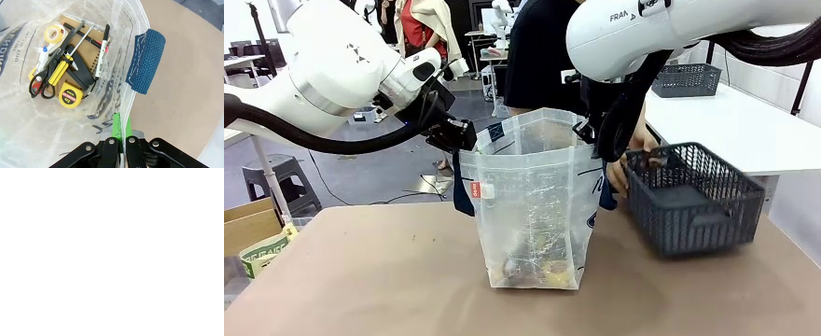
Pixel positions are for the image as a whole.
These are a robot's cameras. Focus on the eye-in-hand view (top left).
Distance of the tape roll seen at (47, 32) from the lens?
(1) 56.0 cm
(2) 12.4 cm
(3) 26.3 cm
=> 3
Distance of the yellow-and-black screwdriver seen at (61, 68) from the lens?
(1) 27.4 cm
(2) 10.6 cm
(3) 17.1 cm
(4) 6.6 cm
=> 1
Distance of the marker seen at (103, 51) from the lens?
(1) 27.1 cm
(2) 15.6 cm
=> 1
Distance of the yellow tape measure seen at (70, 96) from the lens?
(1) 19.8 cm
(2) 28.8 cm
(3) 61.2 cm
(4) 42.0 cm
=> 2
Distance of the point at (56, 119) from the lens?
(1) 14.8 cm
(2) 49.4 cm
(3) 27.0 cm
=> 3
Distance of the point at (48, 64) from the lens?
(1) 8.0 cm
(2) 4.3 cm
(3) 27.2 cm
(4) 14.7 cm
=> 3
